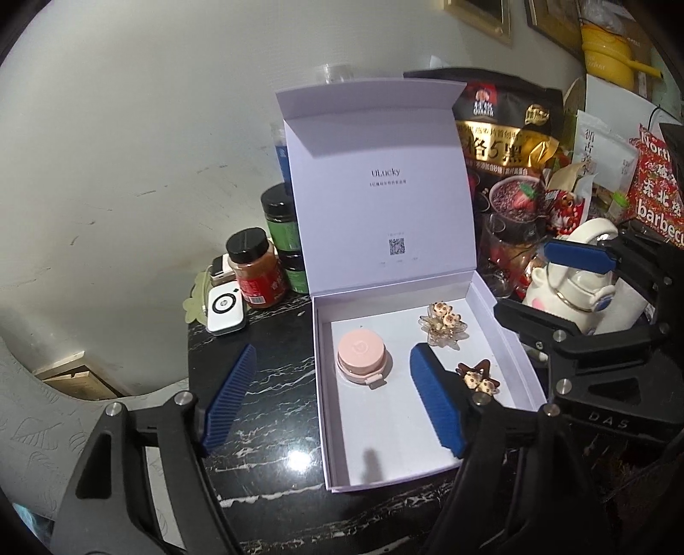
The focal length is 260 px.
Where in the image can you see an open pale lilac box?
(322, 384)

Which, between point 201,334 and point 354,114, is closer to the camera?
point 354,114

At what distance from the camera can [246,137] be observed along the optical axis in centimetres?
36.2

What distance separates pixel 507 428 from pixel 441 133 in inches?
13.11

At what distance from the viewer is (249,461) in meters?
0.225

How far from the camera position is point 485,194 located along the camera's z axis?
338mm

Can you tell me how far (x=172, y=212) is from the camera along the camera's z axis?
15.11 inches

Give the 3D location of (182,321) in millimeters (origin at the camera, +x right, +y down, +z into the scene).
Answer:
(-341, 108, 515)

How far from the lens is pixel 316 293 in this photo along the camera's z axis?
320mm

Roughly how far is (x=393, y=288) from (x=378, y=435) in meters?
0.177

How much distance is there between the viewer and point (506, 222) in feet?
1.110

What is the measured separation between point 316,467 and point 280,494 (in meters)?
0.051

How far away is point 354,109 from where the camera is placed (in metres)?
0.278

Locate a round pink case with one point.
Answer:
(361, 357)

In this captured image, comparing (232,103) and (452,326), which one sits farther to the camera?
(232,103)

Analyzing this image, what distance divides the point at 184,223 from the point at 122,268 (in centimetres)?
17.3

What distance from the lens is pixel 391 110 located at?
27.9cm

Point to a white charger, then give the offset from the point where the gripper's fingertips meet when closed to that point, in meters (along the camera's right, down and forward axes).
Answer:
(225, 315), offset (-0.161, 0.028, 0.234)

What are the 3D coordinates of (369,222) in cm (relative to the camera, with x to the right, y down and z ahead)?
(4.2, -6.0, 30.4)

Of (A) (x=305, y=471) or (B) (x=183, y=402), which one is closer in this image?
(B) (x=183, y=402)
